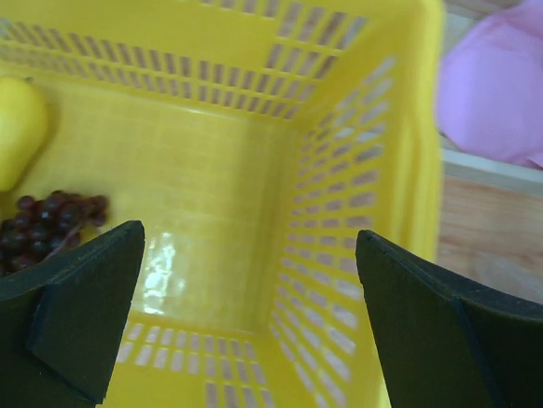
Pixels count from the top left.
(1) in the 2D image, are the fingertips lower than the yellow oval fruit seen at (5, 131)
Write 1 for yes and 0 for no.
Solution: 1
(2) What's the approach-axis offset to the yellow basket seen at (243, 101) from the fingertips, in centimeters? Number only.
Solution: 25.3
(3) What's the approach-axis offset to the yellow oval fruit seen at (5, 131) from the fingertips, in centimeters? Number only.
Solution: 18.9
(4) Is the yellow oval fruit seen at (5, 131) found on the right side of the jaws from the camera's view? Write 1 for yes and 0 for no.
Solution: 0
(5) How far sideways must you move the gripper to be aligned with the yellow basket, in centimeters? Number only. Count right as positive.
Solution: -1.3
